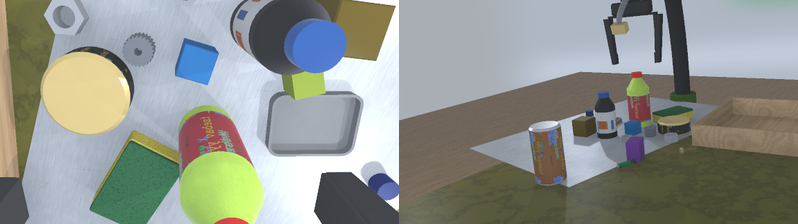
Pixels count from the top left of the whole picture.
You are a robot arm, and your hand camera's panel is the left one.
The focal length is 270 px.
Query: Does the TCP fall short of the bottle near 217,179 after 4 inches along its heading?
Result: No
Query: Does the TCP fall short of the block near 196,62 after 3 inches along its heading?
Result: Yes
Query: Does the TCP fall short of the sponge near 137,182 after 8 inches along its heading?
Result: No
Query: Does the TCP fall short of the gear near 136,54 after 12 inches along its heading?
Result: No
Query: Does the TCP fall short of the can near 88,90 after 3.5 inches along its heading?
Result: Yes
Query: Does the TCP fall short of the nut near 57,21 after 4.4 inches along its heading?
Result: Yes
